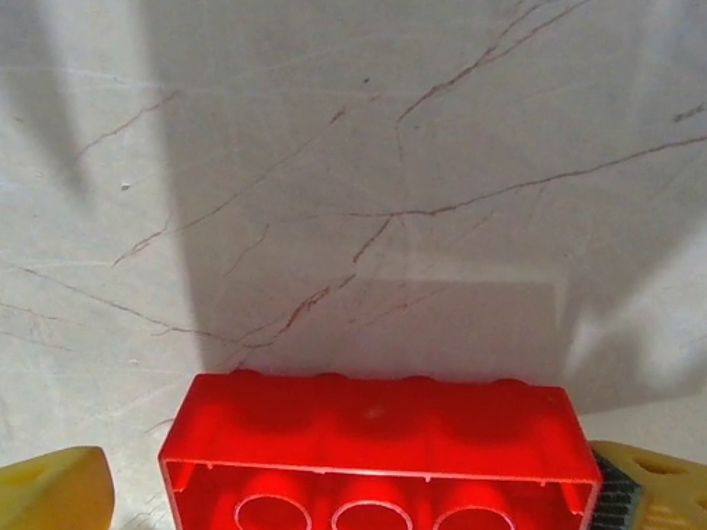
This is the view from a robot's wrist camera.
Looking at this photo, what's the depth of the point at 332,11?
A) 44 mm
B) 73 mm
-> B) 73 mm
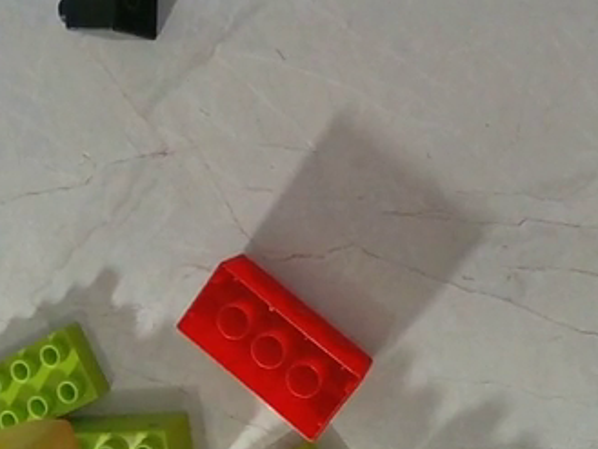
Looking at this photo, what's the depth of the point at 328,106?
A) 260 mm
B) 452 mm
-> A) 260 mm
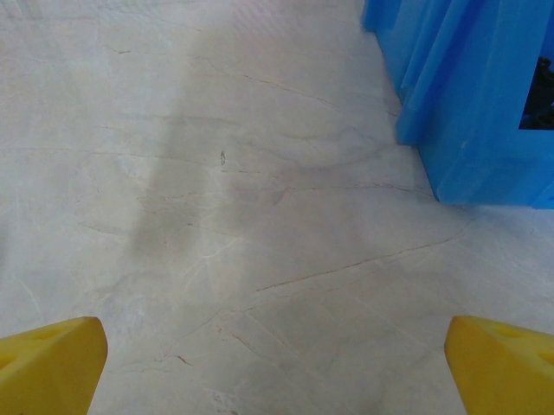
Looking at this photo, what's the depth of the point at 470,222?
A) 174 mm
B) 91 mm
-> A) 174 mm
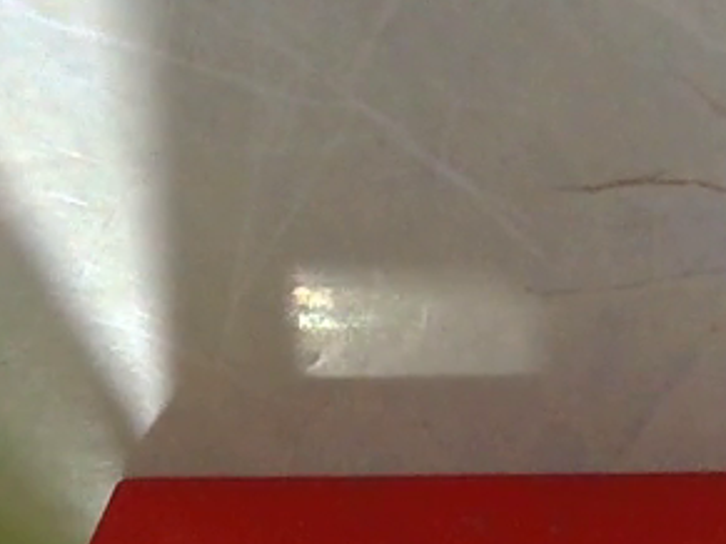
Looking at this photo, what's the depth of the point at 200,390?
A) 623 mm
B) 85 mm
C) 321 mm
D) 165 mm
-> B) 85 mm
